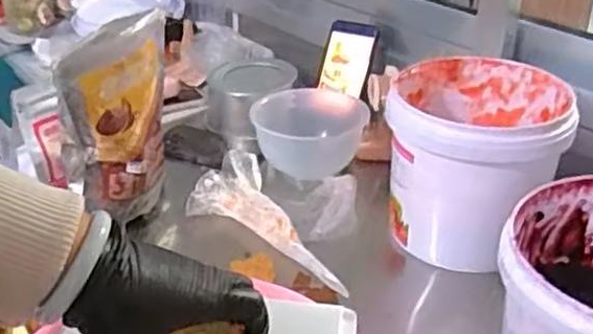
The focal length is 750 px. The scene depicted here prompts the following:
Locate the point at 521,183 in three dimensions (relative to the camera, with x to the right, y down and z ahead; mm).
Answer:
(226, 17, 775)

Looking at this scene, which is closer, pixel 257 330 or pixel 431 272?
pixel 257 330

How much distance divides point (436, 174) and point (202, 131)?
41.5cm

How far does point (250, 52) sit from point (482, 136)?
57.0 cm

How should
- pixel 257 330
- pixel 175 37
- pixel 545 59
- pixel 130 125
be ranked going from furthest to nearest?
1. pixel 175 37
2. pixel 545 59
3. pixel 130 125
4. pixel 257 330

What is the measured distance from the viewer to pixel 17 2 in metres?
1.52

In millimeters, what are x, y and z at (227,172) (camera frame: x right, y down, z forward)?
(-89, 7, 964)

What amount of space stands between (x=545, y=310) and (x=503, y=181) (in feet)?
0.60

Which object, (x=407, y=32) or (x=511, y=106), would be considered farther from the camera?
(x=407, y=32)

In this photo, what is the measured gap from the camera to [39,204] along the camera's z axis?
434mm

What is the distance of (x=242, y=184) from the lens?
0.94m

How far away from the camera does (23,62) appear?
1455 mm

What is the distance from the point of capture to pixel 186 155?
104.2 centimetres

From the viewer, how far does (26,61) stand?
4.772 ft

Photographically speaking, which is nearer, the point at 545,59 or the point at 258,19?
the point at 545,59

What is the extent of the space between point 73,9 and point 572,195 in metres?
1.08

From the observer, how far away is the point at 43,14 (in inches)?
58.33

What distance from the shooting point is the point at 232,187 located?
3.101 feet

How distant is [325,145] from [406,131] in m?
0.15

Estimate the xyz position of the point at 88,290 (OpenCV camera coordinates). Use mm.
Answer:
(-125, 74, 442)

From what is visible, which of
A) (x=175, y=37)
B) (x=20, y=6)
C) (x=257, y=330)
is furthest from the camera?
(x=20, y=6)

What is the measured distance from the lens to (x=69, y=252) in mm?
440

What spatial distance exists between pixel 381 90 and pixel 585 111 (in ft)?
0.86
